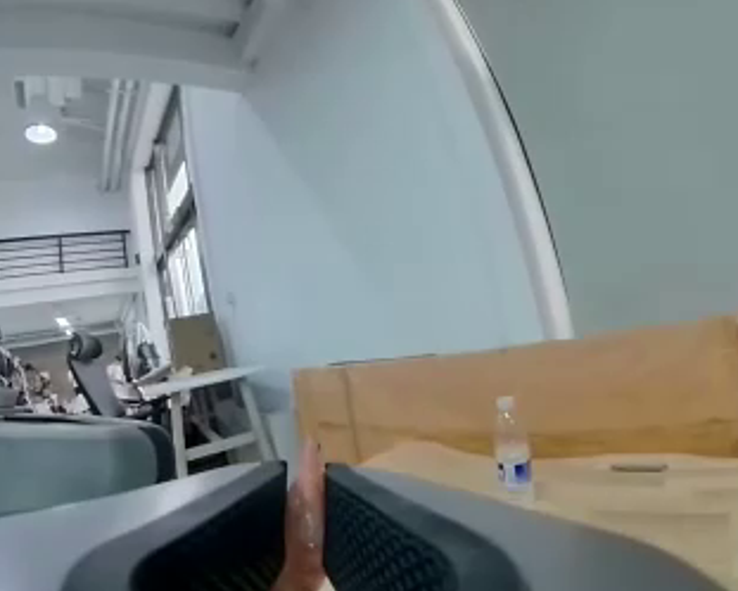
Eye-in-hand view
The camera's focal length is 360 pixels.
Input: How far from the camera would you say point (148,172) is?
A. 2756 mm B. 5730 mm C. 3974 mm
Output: B
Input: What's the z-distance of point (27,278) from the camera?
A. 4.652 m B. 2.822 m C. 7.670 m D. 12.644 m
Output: A
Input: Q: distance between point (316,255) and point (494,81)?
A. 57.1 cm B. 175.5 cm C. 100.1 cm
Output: C
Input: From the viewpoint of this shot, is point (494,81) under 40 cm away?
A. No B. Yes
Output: A
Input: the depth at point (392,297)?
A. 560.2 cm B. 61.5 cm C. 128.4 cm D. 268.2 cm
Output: C
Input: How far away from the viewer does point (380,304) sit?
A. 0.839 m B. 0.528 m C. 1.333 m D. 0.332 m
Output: C
